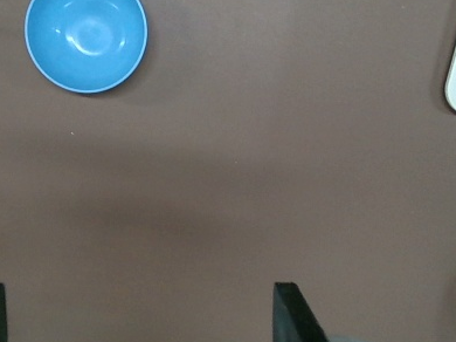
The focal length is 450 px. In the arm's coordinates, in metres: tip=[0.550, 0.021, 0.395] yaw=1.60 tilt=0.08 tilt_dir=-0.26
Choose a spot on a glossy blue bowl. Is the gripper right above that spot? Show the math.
Glossy blue bowl: pixel (85, 29)
Where the gripper would land: (169, 118)
Offset right in the image ≈ -0.097 m
Offset up in the image ≈ 0.109 m
Image right, in the arm's axes = (cos(yaw), sin(yaw)) = (cos(1.60), sin(1.60)) = (-0.029, 1.000)
Image up, in the arm's axes = (-sin(yaw), cos(yaw)) = (-1.000, -0.029)
Move = offset right × image right + offset up × image up = -0.097 × (-0.029, 1.000) + 0.109 × (-1.000, -0.029) = (-0.106, -0.100) m
New position = tip + move = (0.550, 0.021) + (-0.106, -0.100) = (0.444, -0.079) m
Length of the move = √((-0.106)² + (-0.100)²) = 0.146 m
Lined up (within 0.02 m)? 0.146 ≥ 0.02, so no
